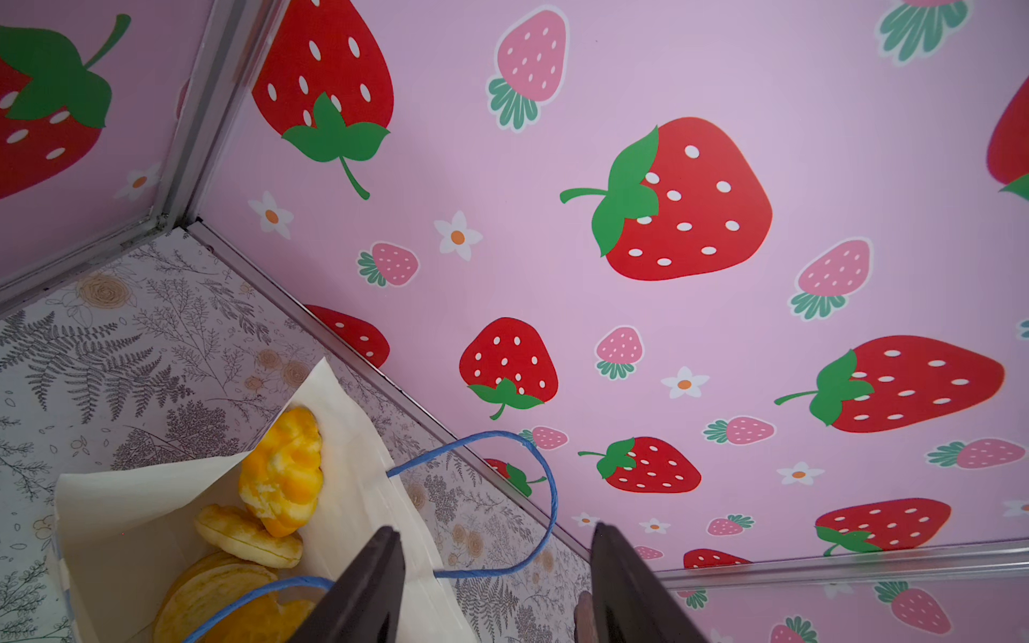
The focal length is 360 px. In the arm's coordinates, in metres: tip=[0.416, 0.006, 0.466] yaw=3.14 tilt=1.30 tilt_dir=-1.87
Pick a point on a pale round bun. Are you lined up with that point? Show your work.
Pale round bun: pixel (226, 525)
Where the gripper would land if lowered straight down: (161, 624)
Offset right in the image ≈ 0.008 m
Offset up in the image ≈ 0.067 m
Image right, in the arm's axes = (cos(yaw), sin(yaw)) = (cos(3.14), sin(3.14)) = (-1.000, 0.002)
Image up, in the arm's axes = (-sin(yaw), cos(yaw)) = (-0.002, -1.000)
Move = offset right × image right + offset up × image up = 0.008 × (-1.000, 0.002) + 0.067 × (-0.002, -1.000) = (-0.008, -0.067) m
Target = tip + move = (0.416, 0.006) + (-0.008, -0.067) = (0.408, -0.061) m
Distance to move = √((-0.008)² + (-0.067)²) = 0.067 m
Lined up (within 0.02 m)? 0.067 ≥ 0.02, so no
